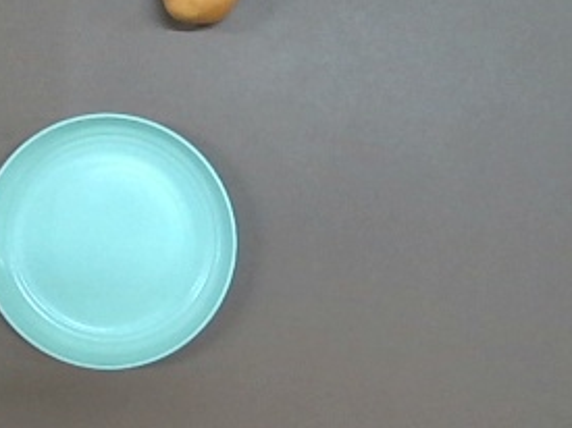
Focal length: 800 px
<question>What distance separates the surface at [344, 215] from the surface at [500, 366]?</question>
<answer>Measured point to point, the surface at [344, 215] and the surface at [500, 366] are 18.1 centimeters apart.</answer>
<question>Estimate how far from the lens the surface at [521, 208] is.</question>
<answer>The scene depth at the surface at [521, 208] is 66.7 centimeters.</answer>
<question>Quick check: how far is the surface at [98, 285] from the surface at [529, 7]?</question>
<answer>A straight line from the surface at [98, 285] to the surface at [529, 7] would be 39.8 centimeters long.</answer>
